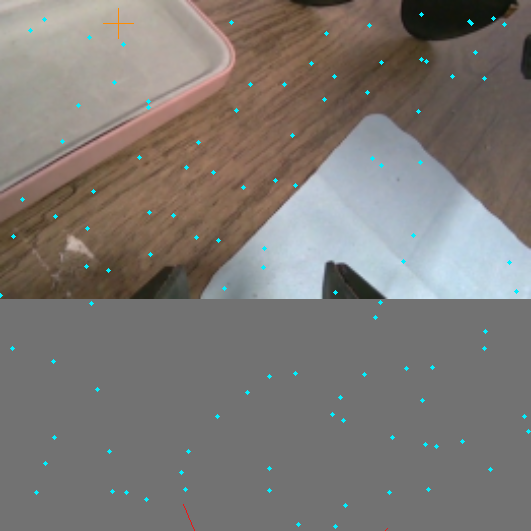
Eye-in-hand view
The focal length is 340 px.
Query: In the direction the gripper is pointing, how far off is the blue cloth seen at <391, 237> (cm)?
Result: 4.9 cm
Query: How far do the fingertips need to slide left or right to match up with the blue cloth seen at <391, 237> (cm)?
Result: right 5.9 cm
